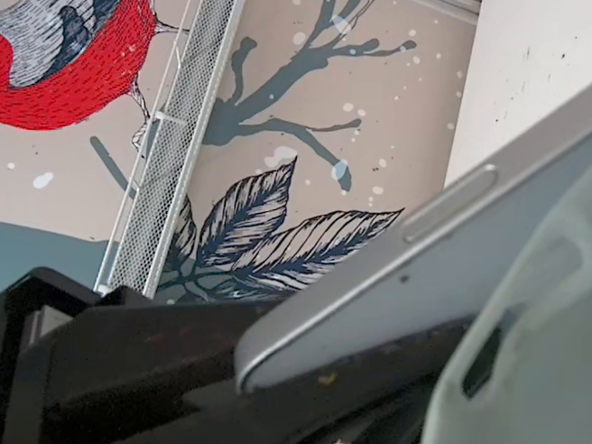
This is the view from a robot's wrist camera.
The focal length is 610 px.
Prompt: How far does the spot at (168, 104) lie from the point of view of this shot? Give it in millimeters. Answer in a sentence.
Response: In camera coordinates, the spot at (168, 104) has a depth of 820 millimeters.

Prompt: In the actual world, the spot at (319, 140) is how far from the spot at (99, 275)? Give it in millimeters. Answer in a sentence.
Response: As the crow flies, the spot at (319, 140) to the spot at (99, 275) is 322 millimeters.

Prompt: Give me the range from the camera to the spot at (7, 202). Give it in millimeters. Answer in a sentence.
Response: From the look of it, the spot at (7, 202) is 841 millimeters from the camera.

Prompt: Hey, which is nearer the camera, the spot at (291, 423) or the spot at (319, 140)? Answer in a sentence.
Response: Between the spot at (291, 423) and the spot at (319, 140), the one more in the foreground is the spot at (291, 423).

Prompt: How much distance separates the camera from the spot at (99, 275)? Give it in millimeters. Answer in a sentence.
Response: Looking through the camera, the spot at (99, 275) is about 833 millimeters away.

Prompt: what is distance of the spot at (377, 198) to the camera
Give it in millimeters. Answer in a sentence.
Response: The distance from the camera to the spot at (377, 198) is 861 millimeters.

